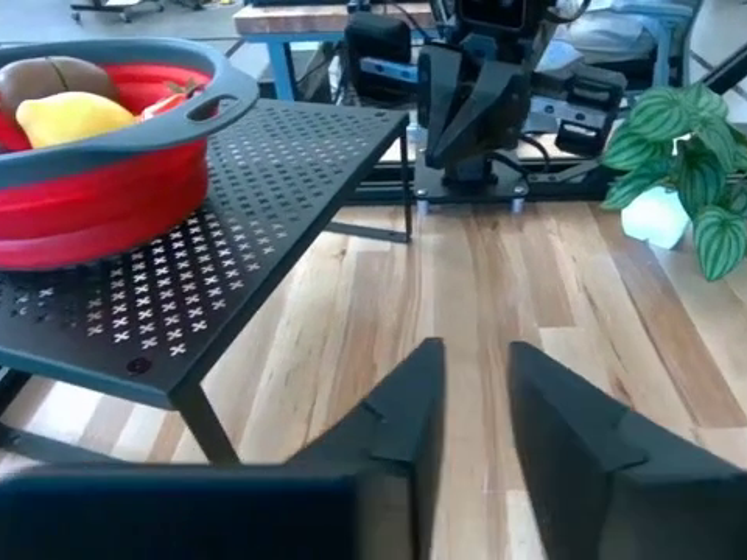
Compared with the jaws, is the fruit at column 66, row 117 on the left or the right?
For the fruit at column 66, row 117, it's left.
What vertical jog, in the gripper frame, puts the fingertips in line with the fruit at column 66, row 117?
Move the gripper 5.0 cm up.
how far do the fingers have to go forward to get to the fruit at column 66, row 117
Approximately 13.9 cm.
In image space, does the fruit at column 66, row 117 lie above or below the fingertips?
The fruit at column 66, row 117 appears above the fingertips in the picture.
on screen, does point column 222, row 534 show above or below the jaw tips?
In the 2D image, point column 222, row 534 is below the jaw tips.
